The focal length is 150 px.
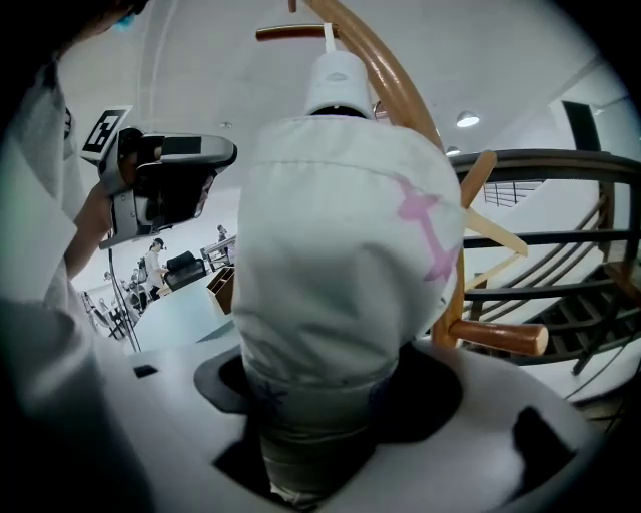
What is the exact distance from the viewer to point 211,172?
0.138 m

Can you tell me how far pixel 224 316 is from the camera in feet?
1.361

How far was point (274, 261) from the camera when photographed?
0.176ft

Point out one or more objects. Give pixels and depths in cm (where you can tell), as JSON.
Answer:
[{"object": "umbrella", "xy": [341, 262], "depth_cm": 5.0}, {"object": "strap", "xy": [328, 39]}]

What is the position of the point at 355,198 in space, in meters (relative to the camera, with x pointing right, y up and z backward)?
(0.011, 0.019, -0.049)

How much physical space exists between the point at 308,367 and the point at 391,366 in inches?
1.48

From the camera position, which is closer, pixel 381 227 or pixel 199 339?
pixel 381 227

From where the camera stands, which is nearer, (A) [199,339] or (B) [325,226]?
(B) [325,226]

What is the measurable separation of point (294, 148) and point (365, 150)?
0.027 meters

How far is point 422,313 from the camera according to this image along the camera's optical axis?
6.0 cm

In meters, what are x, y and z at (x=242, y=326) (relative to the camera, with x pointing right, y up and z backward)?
(-0.036, -0.032, -0.061)

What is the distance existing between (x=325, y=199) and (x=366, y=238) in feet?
0.062

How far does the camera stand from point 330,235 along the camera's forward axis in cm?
4.9

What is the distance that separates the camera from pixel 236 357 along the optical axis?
0.063m

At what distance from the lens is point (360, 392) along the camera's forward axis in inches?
2.12

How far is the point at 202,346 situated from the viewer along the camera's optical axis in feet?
0.982

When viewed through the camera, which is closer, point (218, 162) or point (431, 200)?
point (431, 200)

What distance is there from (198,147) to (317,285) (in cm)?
17.4
